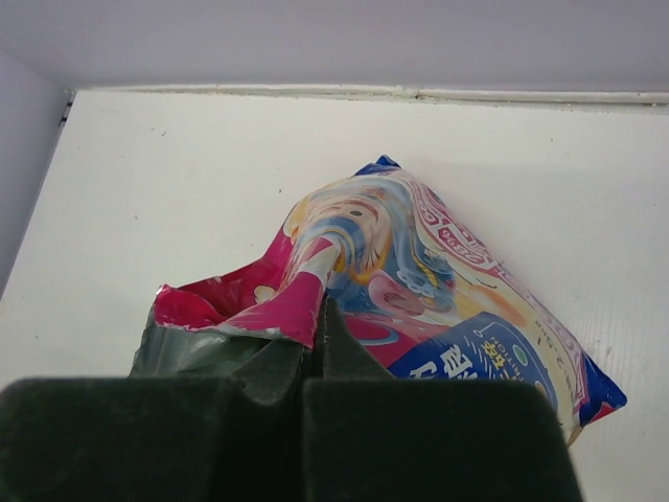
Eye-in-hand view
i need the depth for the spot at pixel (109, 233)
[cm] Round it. approx. 61 cm
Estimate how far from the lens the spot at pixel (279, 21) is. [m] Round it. approx. 0.45 m
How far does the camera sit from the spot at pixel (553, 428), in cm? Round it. approx. 3 cm
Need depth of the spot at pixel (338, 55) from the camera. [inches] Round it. approx. 19 in
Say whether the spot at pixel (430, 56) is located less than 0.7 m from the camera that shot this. yes
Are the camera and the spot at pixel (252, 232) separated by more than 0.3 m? yes
